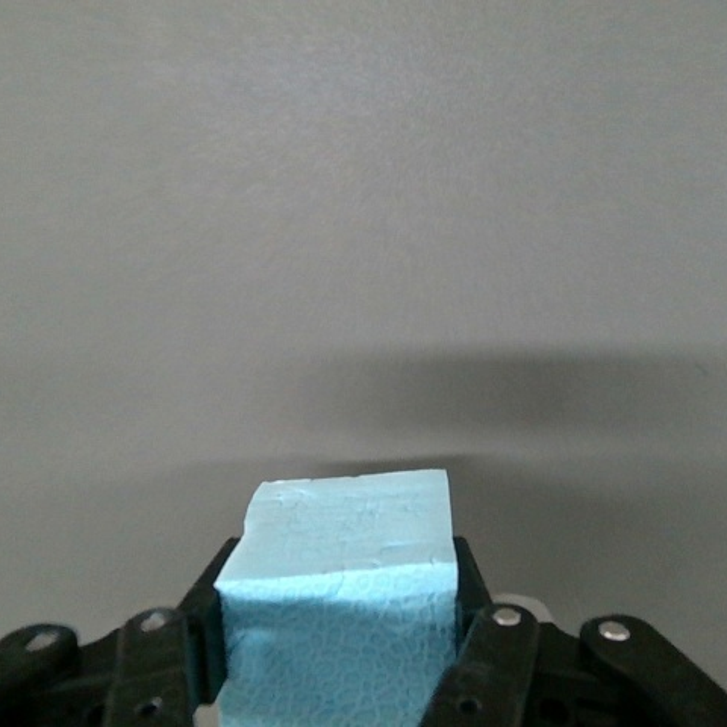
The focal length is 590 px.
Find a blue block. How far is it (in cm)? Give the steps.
Location: (338, 582)
Edges: (224, 605), (455, 597)
Apparent size = √((455 − 224)² + (605 − 597)²) = 231 px
Physical size ≈ 5.2 cm
Depth = focal length × physical size ÷ apparent size = 590 × 5.2 ÷ 231 = 13.3 cm
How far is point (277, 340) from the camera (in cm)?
22.9
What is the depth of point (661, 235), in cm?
21.6
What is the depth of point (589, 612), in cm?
24.5
